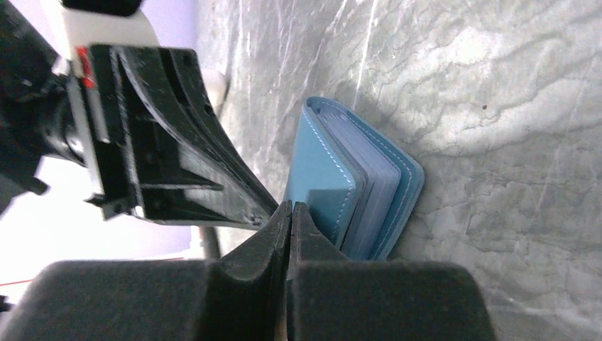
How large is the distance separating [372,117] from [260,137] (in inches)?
6.76

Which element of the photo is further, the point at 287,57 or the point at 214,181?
the point at 287,57

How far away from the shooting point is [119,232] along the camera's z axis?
73.3cm

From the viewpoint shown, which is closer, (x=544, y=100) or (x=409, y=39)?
(x=544, y=100)

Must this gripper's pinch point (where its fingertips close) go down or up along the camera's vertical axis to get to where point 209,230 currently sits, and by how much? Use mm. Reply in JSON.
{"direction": "down", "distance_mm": 93}

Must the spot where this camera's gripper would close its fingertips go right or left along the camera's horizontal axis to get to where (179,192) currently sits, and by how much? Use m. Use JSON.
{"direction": "left", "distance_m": 0.072}

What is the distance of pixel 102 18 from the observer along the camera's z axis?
16.5 centimetres

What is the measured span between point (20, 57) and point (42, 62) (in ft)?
0.038

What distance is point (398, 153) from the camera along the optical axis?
0.118 meters

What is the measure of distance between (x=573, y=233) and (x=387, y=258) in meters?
0.070

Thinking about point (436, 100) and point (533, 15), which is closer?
point (533, 15)

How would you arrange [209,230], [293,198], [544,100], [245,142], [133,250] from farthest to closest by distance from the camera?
[133,250] → [209,230] → [245,142] → [293,198] → [544,100]

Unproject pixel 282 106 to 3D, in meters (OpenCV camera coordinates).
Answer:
(-0.018, -0.049, 0.238)

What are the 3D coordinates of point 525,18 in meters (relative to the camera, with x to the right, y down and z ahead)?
(0.057, -0.039, 0.079)

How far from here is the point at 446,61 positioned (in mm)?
102

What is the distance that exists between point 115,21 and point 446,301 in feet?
0.686

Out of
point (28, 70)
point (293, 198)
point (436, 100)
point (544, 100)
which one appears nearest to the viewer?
point (544, 100)

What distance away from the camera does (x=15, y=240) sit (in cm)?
65.1

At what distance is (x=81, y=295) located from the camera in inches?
1.22

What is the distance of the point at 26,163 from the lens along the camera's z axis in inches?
8.70

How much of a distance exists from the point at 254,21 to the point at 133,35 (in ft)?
0.477

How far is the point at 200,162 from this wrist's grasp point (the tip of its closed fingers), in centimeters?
6.4

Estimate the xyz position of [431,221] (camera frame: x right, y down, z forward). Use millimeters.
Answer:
(45, 19, 110)

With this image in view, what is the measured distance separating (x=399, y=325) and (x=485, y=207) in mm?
76

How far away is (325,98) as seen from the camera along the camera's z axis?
0.159m

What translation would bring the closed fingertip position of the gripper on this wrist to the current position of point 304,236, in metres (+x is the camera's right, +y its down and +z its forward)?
(0.005, 0.002, -0.053)

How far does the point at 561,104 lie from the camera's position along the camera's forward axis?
0.239ft
